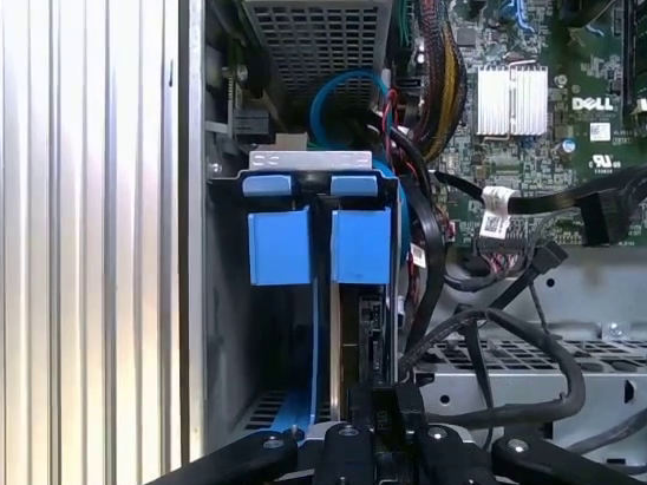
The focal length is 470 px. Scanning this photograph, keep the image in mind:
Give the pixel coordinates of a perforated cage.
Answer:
(609, 353)

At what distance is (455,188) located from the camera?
0.30 meters

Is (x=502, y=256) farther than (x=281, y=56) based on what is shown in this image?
Yes

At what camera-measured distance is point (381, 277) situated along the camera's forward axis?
0.17 meters

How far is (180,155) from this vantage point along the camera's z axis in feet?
0.52

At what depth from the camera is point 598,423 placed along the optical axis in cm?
21.3

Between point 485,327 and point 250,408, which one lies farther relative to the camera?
point 485,327

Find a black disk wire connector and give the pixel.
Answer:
(389, 418)

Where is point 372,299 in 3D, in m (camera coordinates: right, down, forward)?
(0.018, 0.021, 0.171)

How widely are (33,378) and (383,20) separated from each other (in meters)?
0.33

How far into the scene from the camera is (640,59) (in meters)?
0.28

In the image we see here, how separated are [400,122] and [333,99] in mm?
62

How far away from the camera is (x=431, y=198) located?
228 millimetres

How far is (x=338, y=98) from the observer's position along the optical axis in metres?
0.24

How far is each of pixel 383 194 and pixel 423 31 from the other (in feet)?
0.35

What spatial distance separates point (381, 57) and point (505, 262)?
15.5 centimetres

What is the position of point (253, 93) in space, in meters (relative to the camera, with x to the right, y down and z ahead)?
(-0.029, -0.062, 0.199)

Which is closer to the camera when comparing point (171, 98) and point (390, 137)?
point (390, 137)

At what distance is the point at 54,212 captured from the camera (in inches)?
13.13
